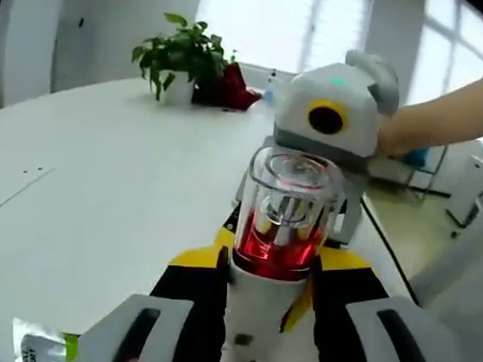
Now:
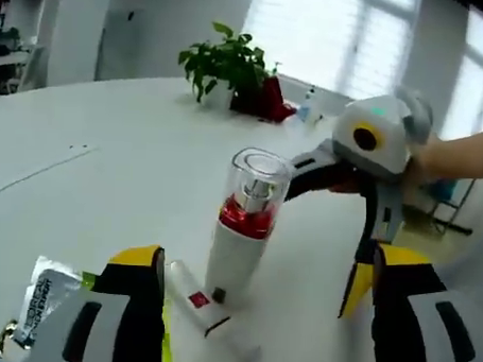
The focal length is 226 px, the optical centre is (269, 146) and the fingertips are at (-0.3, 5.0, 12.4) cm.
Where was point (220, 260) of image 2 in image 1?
[245, 307]
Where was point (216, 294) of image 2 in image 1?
[238, 340]
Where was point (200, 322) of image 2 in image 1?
out of view
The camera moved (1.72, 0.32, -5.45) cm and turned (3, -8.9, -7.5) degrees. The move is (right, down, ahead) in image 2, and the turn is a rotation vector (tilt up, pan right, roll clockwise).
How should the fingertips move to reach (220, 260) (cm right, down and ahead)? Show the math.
In image 1: (245, 307)
Lens distortion: too large to triangulate
Depth by eye ≈ 15.6 cm
Right of the camera ≈ -3.8 cm
Down from the camera ≈ 8.9 cm
Offset = (right, down, depth) - fingertips = (-3.8, 8.9, 15.6) - (-0.3, 5.0, 12.4) = (-3.5, 3.9, 3.2) cm
Between the fingers? no
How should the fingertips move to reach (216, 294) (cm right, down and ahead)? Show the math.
In image 1: (238, 340)
Lens distortion: too large to triangulate
Depth by eye ≈ 17.2 cm
Right of the camera ≈ -4.9 cm
Down from the camera ≈ 13.7 cm
Offset = (right, down, depth) - fingertips = (-4.9, 13.7, 17.2) - (-0.3, 5.0, 12.4) = (-4.6, 8.7, 4.8) cm
Between the fingers? no
